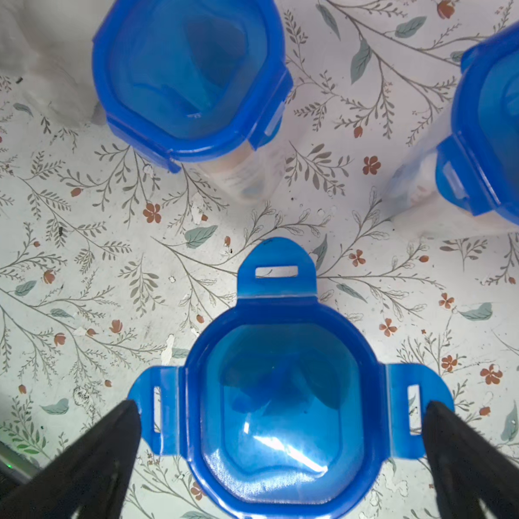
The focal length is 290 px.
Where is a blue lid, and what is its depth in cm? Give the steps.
Location: (286, 408)
Endpoints: (205, 329), (372, 484)
Size in the image = √((372 - 205)² + (484 - 329)²) = 228 px
Real size ≈ 8.6 cm
Depth = focal length · real size / size in the image = 290 · 8.6 / 228 = 10.9 cm
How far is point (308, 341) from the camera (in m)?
0.117
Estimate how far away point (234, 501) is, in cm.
11.5
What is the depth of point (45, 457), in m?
0.275
